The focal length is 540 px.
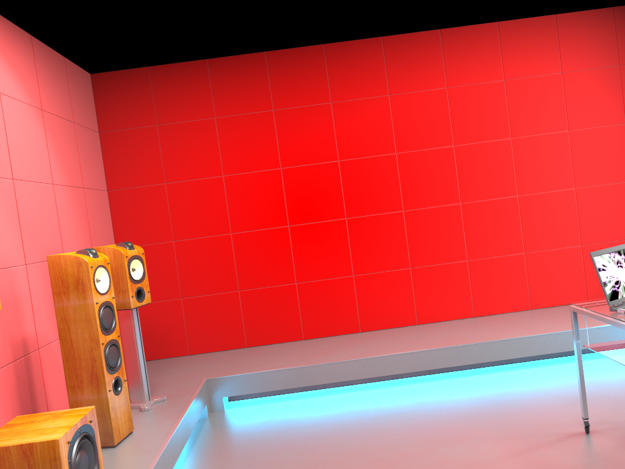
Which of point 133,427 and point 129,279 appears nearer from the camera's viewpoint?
point 133,427

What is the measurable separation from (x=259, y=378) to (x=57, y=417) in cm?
176

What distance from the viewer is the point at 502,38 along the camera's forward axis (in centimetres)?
463

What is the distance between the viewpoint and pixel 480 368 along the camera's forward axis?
162 inches

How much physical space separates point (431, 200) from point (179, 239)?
220 cm

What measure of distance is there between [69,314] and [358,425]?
1.80 meters

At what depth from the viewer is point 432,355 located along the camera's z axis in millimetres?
3913

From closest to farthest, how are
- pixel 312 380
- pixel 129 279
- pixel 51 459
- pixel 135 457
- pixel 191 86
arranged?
pixel 51 459
pixel 135 457
pixel 129 279
pixel 312 380
pixel 191 86

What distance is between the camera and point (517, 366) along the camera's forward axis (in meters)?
4.05

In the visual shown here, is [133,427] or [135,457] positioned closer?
[135,457]

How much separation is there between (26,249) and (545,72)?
423 cm

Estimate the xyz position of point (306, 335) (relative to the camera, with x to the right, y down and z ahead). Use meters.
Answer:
(-0.06, 0.88, 4.70)

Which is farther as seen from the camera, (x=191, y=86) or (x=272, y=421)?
(x=191, y=86)

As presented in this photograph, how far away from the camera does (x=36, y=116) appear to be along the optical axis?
11.6ft

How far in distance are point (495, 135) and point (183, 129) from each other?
8.78 feet

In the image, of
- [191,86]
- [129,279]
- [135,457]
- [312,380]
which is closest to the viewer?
[135,457]

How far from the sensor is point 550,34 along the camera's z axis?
4.64 m

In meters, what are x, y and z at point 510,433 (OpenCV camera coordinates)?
(1.08, 1.09, 2.95)

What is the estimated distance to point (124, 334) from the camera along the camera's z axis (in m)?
3.46

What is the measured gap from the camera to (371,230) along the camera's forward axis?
4675 millimetres

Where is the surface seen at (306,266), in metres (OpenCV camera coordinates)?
(-0.05, 0.28, 4.68)

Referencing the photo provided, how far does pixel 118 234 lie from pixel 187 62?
1.58 m

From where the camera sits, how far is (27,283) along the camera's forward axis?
124 inches
